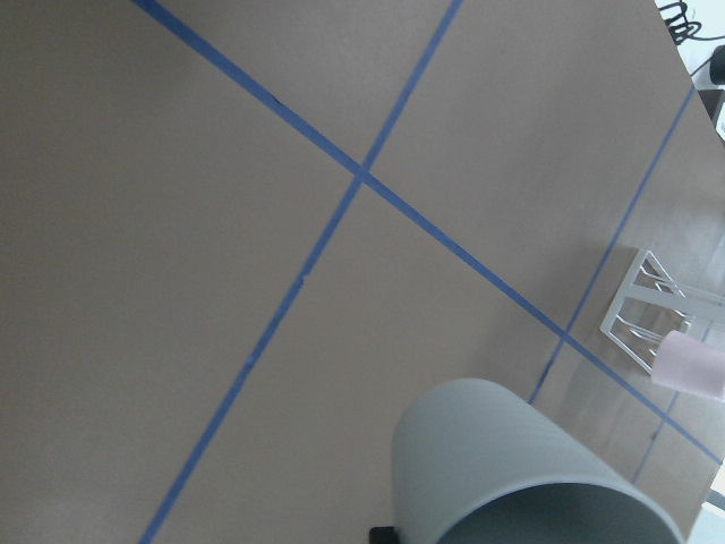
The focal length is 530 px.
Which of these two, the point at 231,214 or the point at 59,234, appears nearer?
the point at 59,234

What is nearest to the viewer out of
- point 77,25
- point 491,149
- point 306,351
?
point 77,25

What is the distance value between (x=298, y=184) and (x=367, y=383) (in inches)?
8.72

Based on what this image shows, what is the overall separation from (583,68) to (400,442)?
58.8 centimetres

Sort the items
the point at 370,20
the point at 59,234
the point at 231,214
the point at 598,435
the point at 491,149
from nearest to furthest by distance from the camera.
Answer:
the point at 59,234 → the point at 231,214 → the point at 370,20 → the point at 491,149 → the point at 598,435

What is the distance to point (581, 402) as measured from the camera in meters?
0.833

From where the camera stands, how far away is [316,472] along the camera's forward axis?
52.9 cm

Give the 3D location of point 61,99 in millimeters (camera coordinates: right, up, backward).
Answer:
(-185, 108, -323)

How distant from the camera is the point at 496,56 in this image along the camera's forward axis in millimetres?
532

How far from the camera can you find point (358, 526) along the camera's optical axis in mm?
588

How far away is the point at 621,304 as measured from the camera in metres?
0.824

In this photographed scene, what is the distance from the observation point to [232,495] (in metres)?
0.474

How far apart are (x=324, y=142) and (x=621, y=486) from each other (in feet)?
1.165

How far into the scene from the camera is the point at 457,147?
53.2 cm

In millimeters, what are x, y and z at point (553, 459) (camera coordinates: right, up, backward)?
(53, -52, -148)

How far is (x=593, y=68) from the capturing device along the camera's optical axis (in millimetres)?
632

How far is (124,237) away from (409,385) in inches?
13.33

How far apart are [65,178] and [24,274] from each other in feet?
0.218

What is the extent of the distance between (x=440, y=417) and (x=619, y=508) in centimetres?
6.1

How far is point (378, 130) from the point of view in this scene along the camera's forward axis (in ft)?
1.541

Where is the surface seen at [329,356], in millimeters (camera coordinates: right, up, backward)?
(-32, -77, -500)

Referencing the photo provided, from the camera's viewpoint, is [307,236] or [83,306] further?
[307,236]

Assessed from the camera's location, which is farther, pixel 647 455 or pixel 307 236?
pixel 647 455
